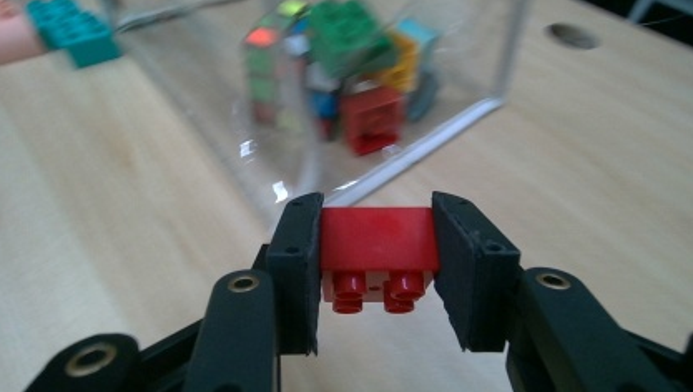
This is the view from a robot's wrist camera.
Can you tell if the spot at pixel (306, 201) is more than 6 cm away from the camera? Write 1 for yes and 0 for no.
1
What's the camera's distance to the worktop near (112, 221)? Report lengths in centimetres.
about 18.5 cm
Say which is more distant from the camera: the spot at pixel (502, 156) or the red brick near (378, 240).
the spot at pixel (502, 156)
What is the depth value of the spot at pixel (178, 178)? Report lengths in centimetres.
about 20.5 cm
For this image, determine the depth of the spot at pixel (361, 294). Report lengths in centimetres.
about 8.7 cm
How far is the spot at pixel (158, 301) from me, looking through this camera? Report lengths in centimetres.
about 16.2 cm
